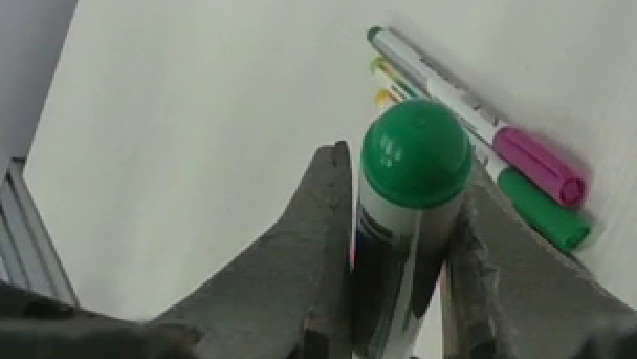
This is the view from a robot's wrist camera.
### What's the grasp width for the freed green cap near (415,154)? No need to be exact.
Roughly 13 mm.

### Give me the depth of the freed green cap near (415,154). No need to be exact.
Roughly 104 mm.

